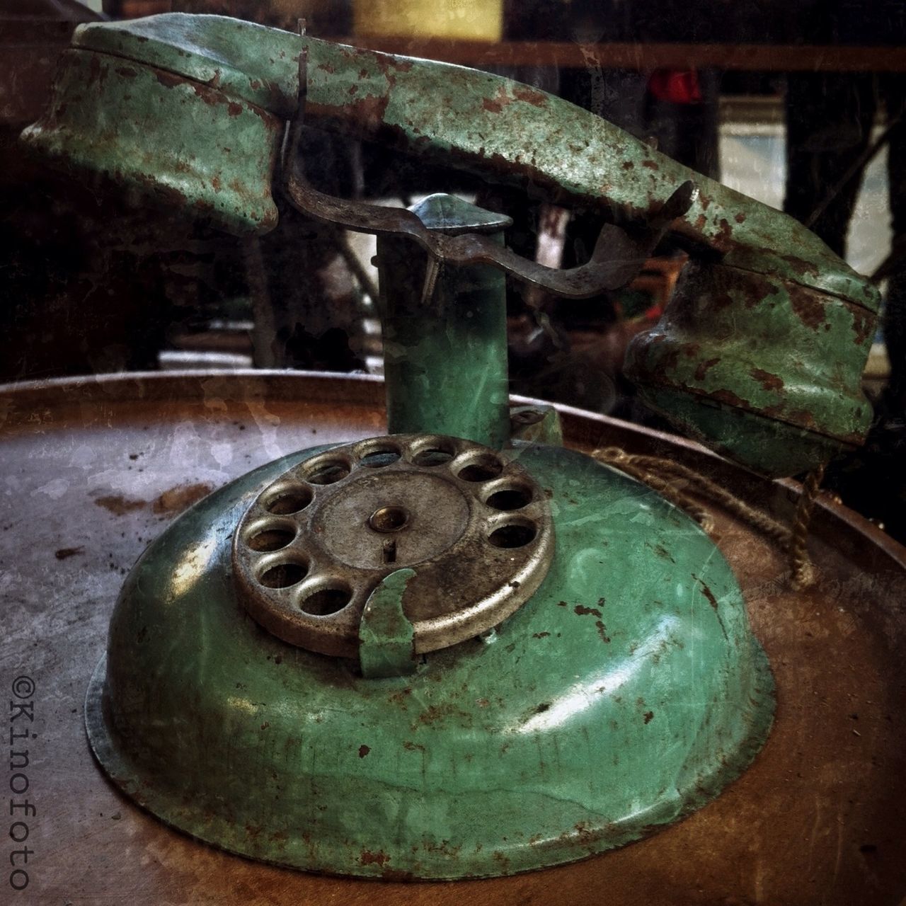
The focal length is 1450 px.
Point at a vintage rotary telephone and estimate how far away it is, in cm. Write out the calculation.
Position in the image: (449, 528)
Opposite edges: (410, 59), (487, 870)
Size in pixels = sqrt((487 - 410)**2 + (870 - 59)**2) = 815 px
Actual size ~ 20.1 cm
Distance from the camera = focal length * actual size / size in pixels = 1450 * 20.1 / 815 = 35.8 cm
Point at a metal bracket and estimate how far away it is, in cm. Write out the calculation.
Position in the image: (481, 248)
Opposite edges: (285, 183), (640, 262)
Size in pixels = sqrt((640 - 285)**2 + (262 - 183)**2) = 364 px
Actual size ~ 9.4 cm
Distance from the camera = focal length * actual size / size in pixels = 1450 * 9.4 / 364 = 37.4 cm
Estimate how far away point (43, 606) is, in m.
0.440
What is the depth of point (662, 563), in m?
0.379
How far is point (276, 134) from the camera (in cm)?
35.2
